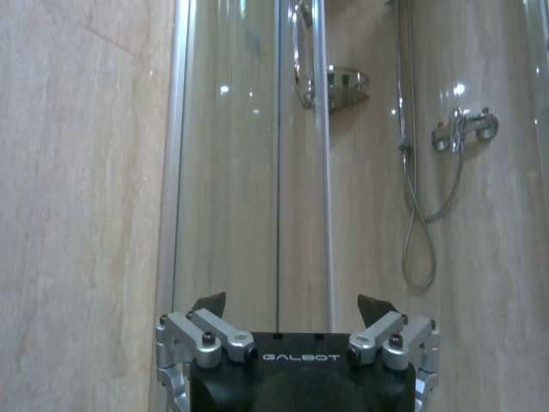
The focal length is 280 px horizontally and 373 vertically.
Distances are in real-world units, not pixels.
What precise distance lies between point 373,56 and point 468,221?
0.707 meters

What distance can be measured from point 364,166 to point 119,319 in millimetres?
1067

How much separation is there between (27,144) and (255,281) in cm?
49.5

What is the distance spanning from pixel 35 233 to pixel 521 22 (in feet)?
4.995

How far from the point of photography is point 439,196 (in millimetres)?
1086

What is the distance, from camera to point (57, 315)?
55.7 centimetres

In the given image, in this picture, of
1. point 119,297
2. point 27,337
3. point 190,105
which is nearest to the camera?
point 27,337

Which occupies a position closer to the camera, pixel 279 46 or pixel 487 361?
pixel 279 46

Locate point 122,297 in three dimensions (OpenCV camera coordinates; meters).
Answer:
(-0.367, 0.158, 0.649)

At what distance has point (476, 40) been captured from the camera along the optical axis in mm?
1084

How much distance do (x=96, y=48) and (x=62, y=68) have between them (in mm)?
87

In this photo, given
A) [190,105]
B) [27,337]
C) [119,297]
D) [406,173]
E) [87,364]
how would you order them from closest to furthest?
[27,337] → [87,364] → [119,297] → [190,105] → [406,173]

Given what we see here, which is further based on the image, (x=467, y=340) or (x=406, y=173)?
(x=406, y=173)

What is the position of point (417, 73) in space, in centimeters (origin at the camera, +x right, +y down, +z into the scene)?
(59.5, -43.2, 119.8)

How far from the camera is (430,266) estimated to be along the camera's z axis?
1.074 m

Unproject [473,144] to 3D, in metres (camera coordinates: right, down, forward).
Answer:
(0.730, -0.176, 1.040)

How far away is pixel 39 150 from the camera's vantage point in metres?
0.561

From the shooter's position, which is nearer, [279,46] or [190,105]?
[279,46]

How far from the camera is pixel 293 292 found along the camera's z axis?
482 millimetres

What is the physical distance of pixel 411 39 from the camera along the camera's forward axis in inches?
48.38

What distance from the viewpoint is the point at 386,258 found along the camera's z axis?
3.868 feet

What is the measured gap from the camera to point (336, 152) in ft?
4.610

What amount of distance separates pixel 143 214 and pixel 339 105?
102.2cm
